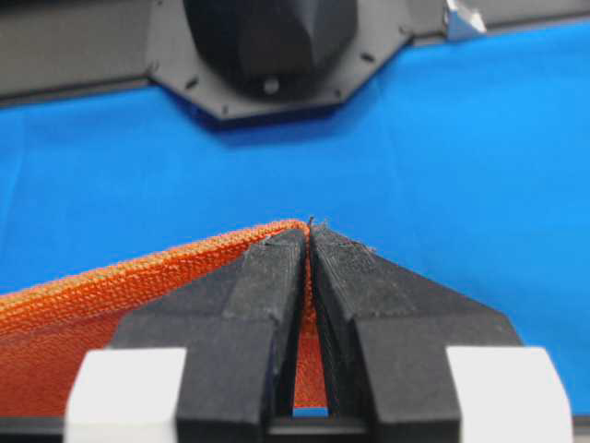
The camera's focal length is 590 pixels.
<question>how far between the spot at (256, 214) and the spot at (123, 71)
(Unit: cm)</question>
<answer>18.3 centimetres</answer>
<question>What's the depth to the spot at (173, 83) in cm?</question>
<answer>42.9 centimetres</answer>
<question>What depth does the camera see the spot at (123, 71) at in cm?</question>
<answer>46.5 centimetres</answer>
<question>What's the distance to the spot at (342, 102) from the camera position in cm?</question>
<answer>39.7 centimetres</answer>
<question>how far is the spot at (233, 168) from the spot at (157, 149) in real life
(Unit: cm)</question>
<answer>6.0 centimetres</answer>
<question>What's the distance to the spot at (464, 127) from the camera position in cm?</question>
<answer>39.2 centimetres</answer>
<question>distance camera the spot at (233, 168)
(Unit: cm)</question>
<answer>39.6 centimetres</answer>
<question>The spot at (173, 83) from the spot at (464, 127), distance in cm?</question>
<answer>20.8 centimetres</answer>
